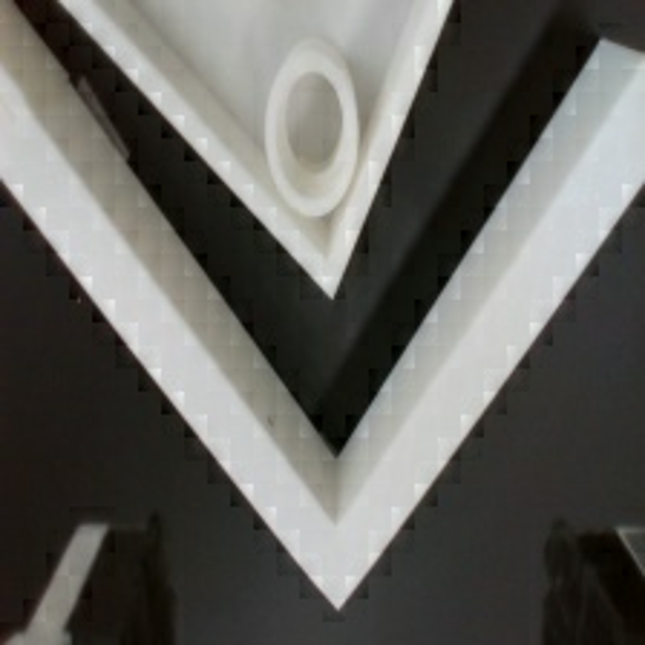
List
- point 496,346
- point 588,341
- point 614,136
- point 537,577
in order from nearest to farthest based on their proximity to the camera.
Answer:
point 614,136
point 496,346
point 588,341
point 537,577

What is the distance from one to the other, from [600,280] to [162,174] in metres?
0.19

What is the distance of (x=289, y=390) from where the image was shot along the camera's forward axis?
0.21 meters

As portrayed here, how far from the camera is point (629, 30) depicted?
0.570 feet

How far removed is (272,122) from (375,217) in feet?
0.18

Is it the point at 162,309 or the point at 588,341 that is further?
the point at 588,341

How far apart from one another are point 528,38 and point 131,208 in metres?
0.16

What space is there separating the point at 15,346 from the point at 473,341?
20.3 centimetres

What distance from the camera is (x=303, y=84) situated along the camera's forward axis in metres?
0.18

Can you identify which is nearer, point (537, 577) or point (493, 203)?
point (493, 203)

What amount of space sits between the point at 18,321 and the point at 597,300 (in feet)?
0.85

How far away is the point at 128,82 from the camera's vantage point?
0.18 metres

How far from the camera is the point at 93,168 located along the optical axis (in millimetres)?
174

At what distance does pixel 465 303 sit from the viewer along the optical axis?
0.18m

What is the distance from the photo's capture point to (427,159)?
0.613ft

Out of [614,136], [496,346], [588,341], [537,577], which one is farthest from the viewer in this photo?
[537,577]

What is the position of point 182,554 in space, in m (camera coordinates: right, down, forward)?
(-0.075, 0.069, 0.236)

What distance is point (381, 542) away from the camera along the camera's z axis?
0.646ft

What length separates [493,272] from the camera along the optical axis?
17.2 centimetres

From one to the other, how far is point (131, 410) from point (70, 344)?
0.03 m

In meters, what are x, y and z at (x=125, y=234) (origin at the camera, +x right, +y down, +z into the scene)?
(-0.076, -0.018, 0.172)

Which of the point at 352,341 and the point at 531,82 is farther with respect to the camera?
the point at 352,341

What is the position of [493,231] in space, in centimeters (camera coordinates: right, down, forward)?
(6.7, -1.9, 18.3)
